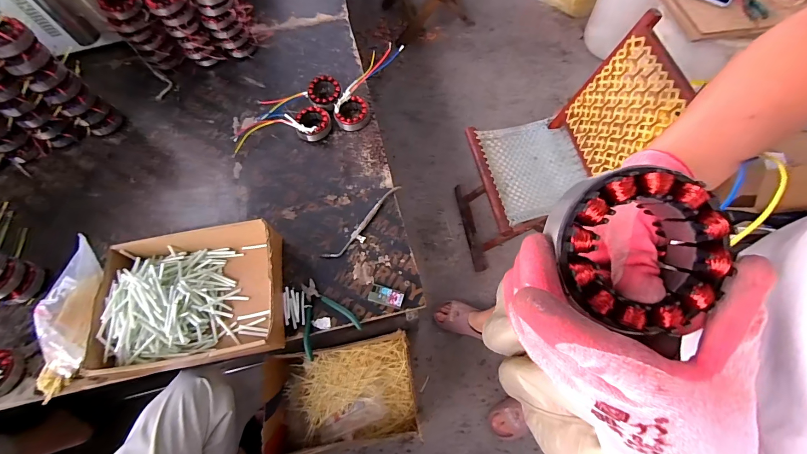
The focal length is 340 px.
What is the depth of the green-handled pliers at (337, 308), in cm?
68.0
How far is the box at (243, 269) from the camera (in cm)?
67.2
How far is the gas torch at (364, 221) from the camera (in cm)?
76.0
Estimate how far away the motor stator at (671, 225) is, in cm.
19.1
